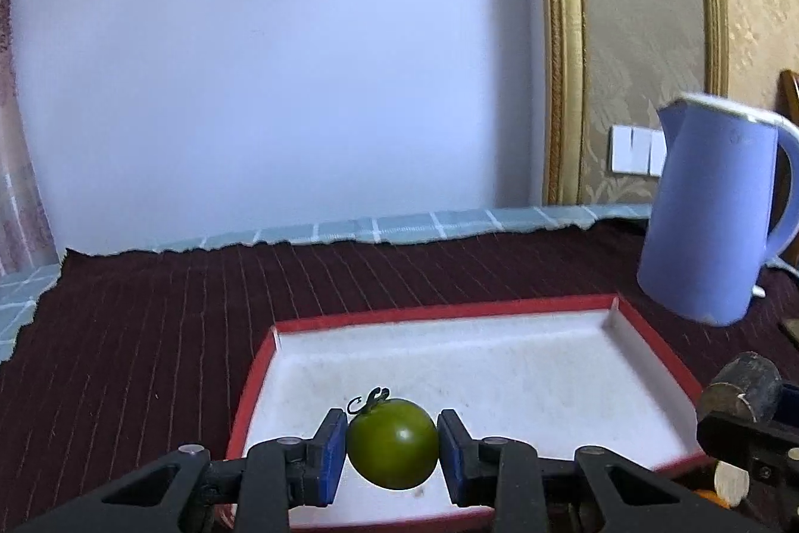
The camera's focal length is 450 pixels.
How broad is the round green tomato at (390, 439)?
About 2.8 cm.
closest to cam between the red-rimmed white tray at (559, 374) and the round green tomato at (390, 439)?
It looks like the round green tomato is nearer.
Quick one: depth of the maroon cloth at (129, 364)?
37.7 cm.
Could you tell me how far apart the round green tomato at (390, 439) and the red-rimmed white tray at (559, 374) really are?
Somewhere around 24.8 cm.
